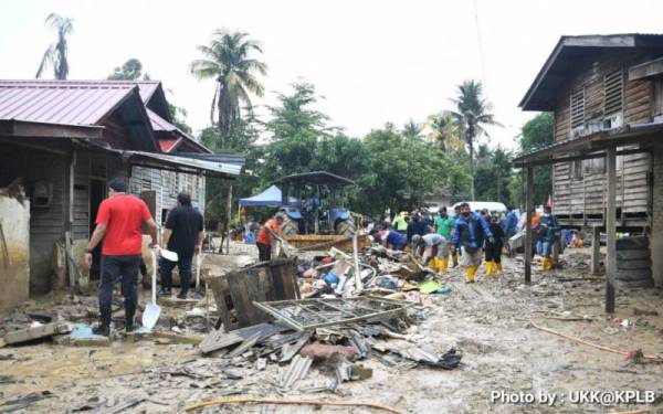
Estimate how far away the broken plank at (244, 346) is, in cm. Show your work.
Edge pixels: (227, 356), (261, 335)
Real size ≈ 39.6 cm
Size in pixels = √((261 - 227)² + (356 - 335)²) = 40 px
Focal length ≈ 530 px
Distance from the camera = focal length × real size / size in pixels = 530 × 39.6 / 40 = 524.7 cm
